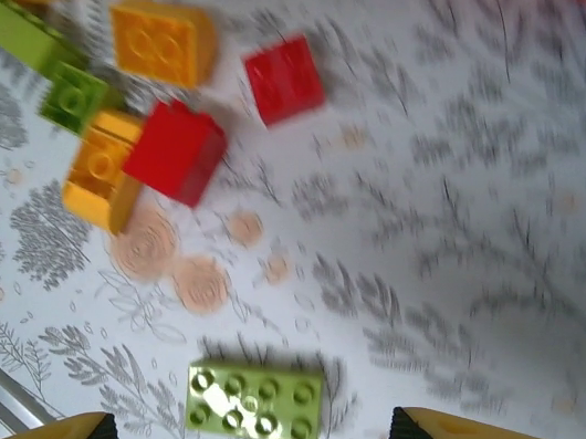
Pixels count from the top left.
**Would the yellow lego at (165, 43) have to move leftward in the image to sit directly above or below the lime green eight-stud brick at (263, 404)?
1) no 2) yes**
1

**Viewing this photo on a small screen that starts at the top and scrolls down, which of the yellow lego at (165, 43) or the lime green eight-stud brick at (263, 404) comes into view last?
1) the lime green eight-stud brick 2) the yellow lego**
1

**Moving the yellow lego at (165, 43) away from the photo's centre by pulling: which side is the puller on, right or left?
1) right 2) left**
2

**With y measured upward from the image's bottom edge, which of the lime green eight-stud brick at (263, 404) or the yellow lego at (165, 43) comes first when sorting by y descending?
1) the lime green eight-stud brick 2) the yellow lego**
2

